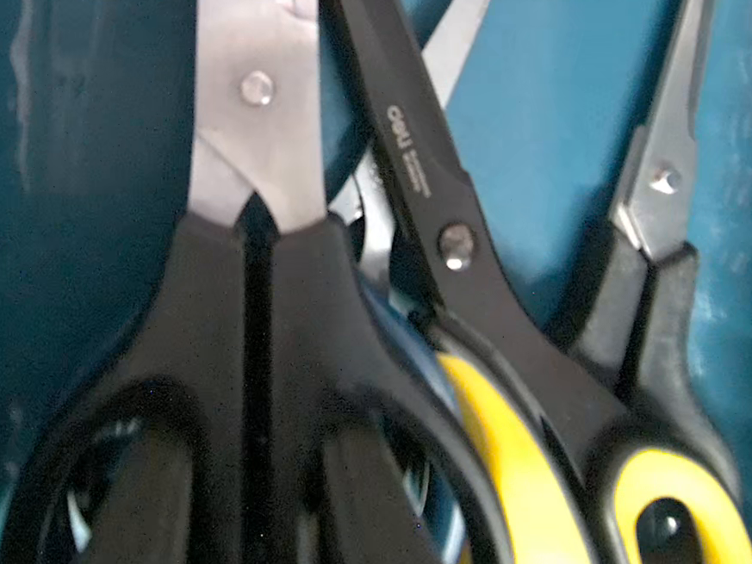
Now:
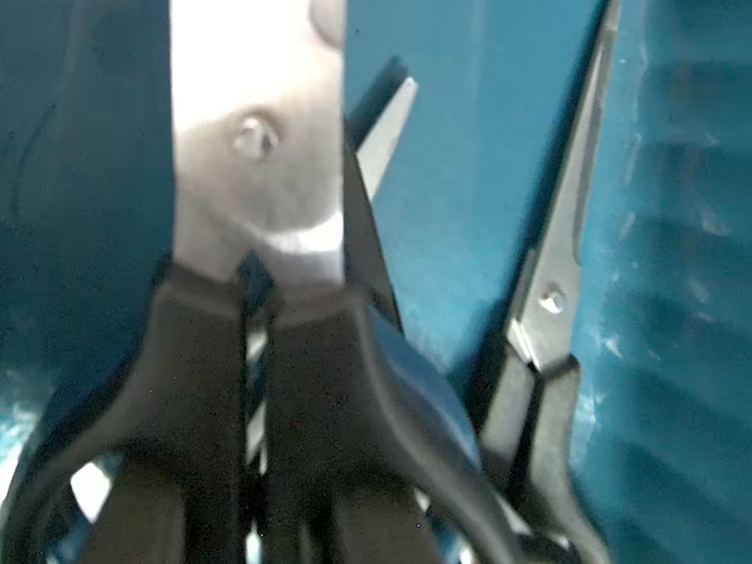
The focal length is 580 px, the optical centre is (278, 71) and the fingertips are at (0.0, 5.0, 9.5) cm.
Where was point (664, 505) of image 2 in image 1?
out of view
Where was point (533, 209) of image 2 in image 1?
[640, 82]
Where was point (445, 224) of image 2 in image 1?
[543, 100]
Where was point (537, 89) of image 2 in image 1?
out of view
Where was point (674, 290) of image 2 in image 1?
out of view
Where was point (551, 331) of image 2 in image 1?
[665, 213]
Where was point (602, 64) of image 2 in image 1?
out of view
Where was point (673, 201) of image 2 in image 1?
out of view
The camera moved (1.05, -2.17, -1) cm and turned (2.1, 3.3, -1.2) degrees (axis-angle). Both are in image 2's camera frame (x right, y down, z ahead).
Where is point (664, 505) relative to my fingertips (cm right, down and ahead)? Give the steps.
Match in image 1: out of view, so can't triangulate
Depth ≈ 12.4 cm
Right of the camera ≈ 8.3 cm
Down from the camera ≈ 8.7 cm
Offset = (right, down, depth) − fingertips = (8.3, 8.7, 12.4) − (0.0, 5.0, 9.5) = (8.3, 3.7, 2.9) cm
If I closed now, would that point be between the fingertips? no
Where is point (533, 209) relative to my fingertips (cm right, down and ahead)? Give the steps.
Match in image 1: (640, 82)
Lens distortion: small
Corrected for the turn = (640, 82) rotated by (-2.1, -3.3, 1.2) degrees = (595, 110)
Shift in y = 110 − 209 = -99 px
Pixels from centre = 110 − 71 = 39 px
Depth = (focal length × move down − pixels from centre × move ahead) / shift = (580 × (-2.17) − 39 × (-1)) / (-99) = (-1258.6 − (-39)) / (-99) = -1219.6 / (-99) = 12.3 cm
Right of the camera ≈ 5.4 cm
Down from the camera ≈ 2.7 cm
Offset = (right, down, depth) − fingertips = (5.4, 2.7, 12.3) − (0.0, 5.0, 9.5) = (5.4, -2.3, 2.8) cm
If I closed now, would that point be between the fingertips? no
